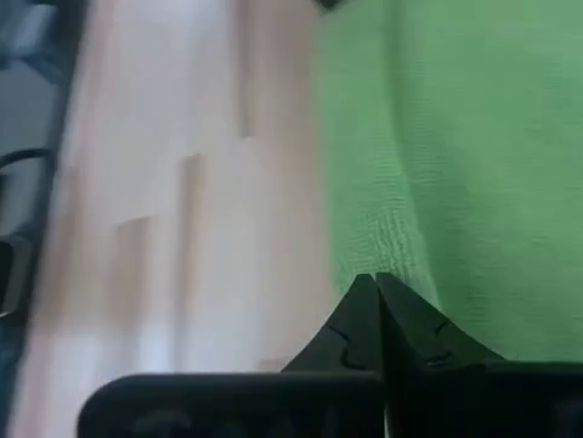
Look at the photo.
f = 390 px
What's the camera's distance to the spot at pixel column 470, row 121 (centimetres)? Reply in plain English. The range from the camera to the spot at pixel column 470, row 121 is 13.3 centimeters.
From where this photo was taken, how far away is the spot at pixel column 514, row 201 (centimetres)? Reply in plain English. The picture puts the spot at pixel column 514, row 201 at a depth of 11.8 centimeters.
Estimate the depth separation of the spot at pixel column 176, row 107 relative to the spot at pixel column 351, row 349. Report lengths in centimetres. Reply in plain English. The depth of the spot at pixel column 176, row 107 minus the depth of the spot at pixel column 351, row 349 comes out to 15.8 centimeters.
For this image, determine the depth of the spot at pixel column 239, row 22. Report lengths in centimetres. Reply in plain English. Seen from the camera, the spot at pixel column 239, row 22 lies at a depth of 21.9 centimeters.
